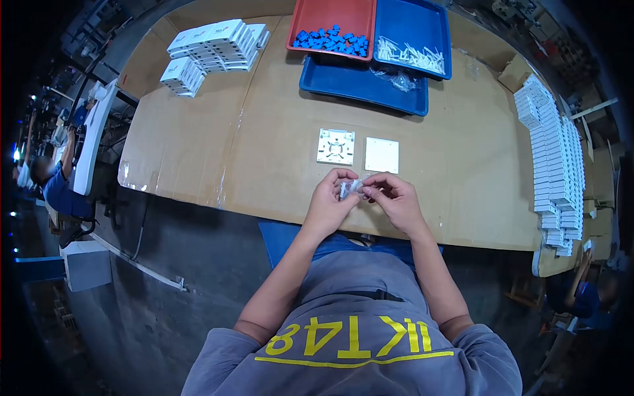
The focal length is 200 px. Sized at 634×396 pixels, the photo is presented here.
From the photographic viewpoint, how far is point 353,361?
0.201 metres

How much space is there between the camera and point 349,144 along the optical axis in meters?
0.491

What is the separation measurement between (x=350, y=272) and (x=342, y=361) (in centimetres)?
19.0

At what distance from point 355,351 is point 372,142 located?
454 mm

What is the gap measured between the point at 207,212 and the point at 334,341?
1.248m

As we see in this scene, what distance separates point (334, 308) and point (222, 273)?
45.39 inches

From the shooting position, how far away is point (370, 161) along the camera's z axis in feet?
1.597

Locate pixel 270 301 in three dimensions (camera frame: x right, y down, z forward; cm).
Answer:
(-10.0, 19.0, 35.4)

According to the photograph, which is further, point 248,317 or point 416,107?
point 416,107

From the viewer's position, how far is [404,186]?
0.337m

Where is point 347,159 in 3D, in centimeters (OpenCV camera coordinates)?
(6.1, -10.8, 48.9)

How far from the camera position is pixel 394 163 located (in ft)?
1.587

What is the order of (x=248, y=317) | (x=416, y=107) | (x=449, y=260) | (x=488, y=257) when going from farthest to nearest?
(x=449, y=260) → (x=488, y=257) → (x=416, y=107) → (x=248, y=317)

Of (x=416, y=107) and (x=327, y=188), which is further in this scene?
(x=416, y=107)

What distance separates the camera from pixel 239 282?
1.170m

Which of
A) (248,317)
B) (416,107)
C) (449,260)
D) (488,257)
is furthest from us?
(449,260)

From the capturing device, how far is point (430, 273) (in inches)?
13.73

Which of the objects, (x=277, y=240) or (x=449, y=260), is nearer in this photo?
(x=277, y=240)

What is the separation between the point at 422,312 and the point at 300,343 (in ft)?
0.784

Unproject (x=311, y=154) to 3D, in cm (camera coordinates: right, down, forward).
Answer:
(-2.8, -12.0, 49.3)

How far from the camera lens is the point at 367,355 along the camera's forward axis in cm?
20.9

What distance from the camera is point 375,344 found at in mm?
223

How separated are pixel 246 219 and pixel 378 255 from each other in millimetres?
958
